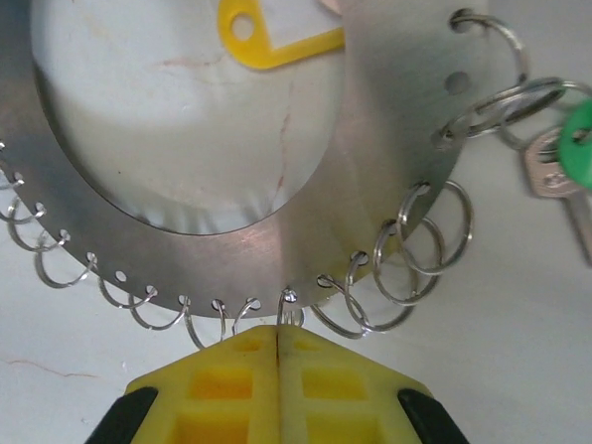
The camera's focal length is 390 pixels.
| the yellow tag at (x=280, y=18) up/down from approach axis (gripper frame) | up: 0.07 m |
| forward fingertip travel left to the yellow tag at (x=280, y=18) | 0.03 m |
